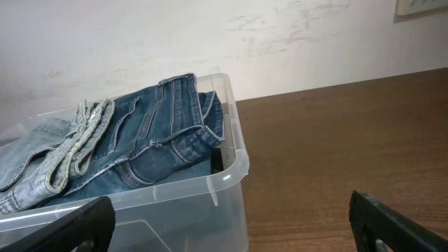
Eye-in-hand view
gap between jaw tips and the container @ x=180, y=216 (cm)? I'd put it at 14.3cm.
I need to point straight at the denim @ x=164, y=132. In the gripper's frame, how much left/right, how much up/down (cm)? It's 6.9cm left and 4.7cm down.
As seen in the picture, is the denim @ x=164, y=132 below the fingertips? No.
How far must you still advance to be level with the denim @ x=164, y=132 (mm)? The denim @ x=164, y=132 is 165mm ahead.
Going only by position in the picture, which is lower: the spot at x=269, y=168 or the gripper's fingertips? In the picture, the gripper's fingertips appear lower than the spot at x=269, y=168.
